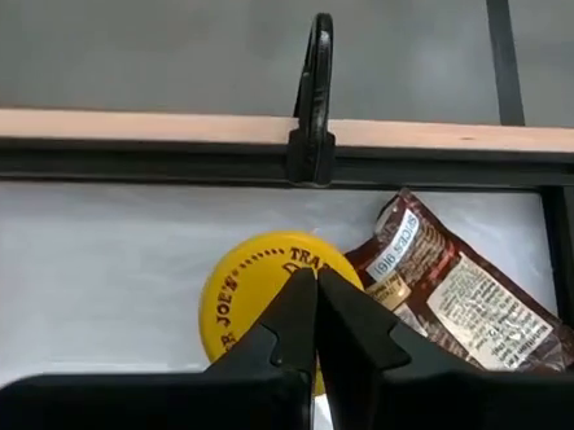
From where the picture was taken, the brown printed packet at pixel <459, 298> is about 22.6cm away.
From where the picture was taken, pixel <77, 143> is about 22.9cm away.
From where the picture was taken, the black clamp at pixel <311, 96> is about 21.5cm away.
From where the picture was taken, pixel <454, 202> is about 24.9cm away.
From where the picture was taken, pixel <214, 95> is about 114.2cm away.
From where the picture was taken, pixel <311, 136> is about 21.7cm away.
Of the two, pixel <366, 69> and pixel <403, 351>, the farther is pixel <366, 69>.
